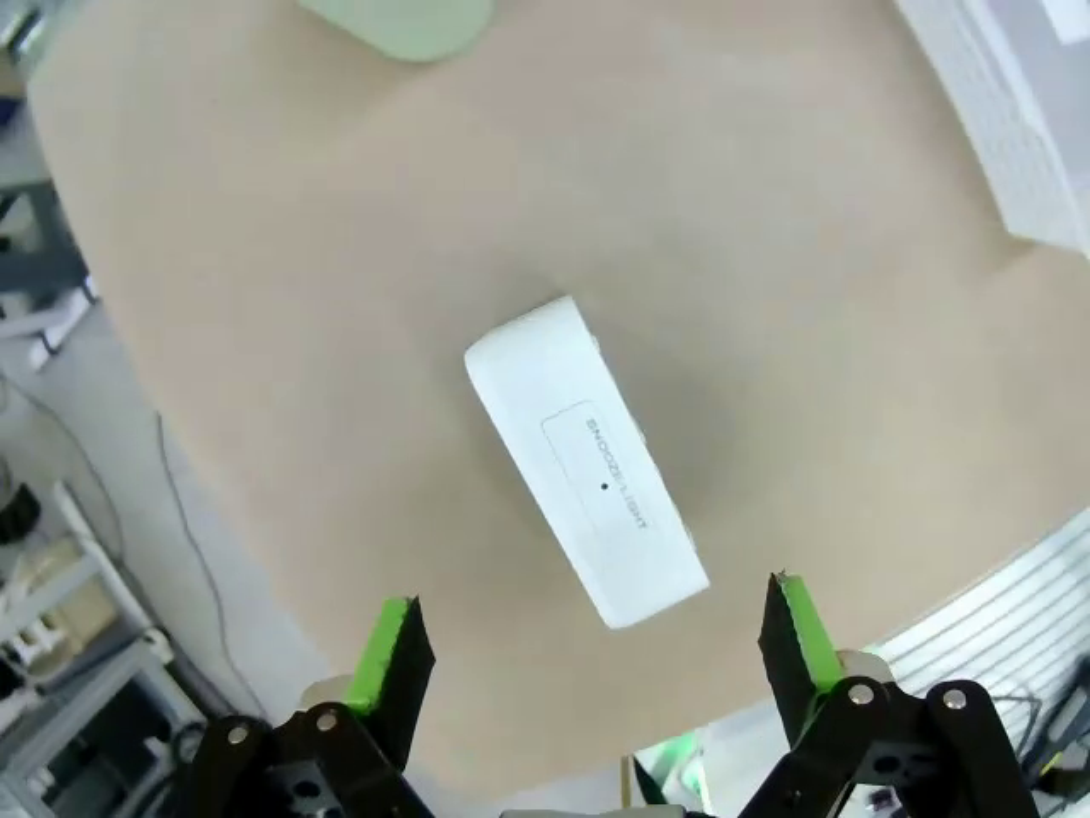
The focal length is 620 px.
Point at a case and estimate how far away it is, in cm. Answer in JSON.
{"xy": [588, 457], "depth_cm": 23.1}
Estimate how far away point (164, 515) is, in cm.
134.5
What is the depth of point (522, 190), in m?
0.276
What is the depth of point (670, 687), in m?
0.340
